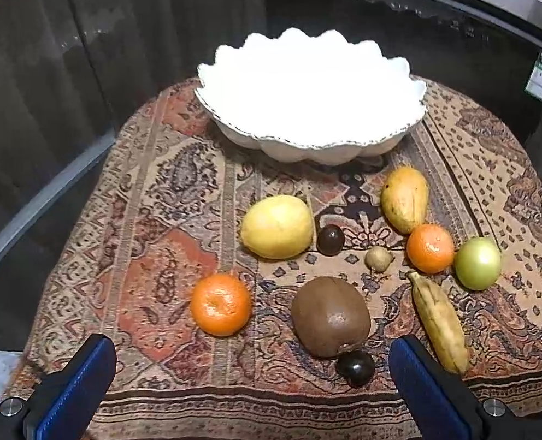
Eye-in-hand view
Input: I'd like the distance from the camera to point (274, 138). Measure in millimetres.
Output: 303 millimetres.
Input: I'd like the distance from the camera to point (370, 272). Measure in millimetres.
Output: 295 millimetres.
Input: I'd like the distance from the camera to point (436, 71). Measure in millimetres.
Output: 532 millimetres.
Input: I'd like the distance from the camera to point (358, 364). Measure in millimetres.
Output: 224 millimetres.
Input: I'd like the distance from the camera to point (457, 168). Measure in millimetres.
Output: 375 millimetres.
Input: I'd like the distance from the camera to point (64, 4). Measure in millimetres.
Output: 324 millimetres.
